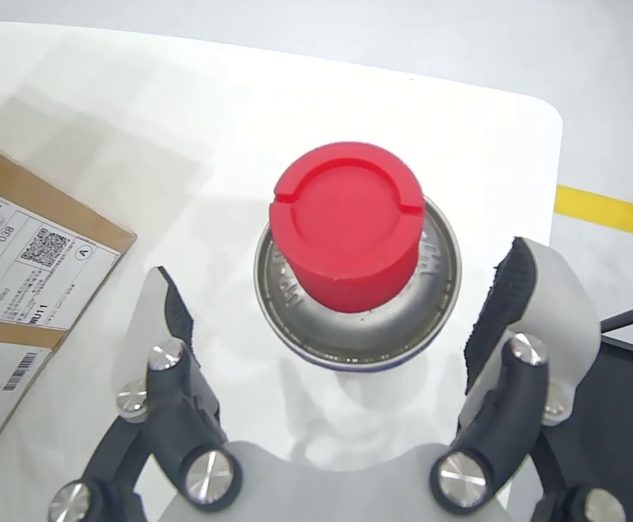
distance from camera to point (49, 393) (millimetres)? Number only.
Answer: 268
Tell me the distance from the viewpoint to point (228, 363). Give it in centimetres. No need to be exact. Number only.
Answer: 25
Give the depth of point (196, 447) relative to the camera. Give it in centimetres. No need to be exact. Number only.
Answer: 7
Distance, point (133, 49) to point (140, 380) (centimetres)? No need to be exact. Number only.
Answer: 46
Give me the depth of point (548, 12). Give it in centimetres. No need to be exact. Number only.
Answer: 120
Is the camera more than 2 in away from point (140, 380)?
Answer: Yes
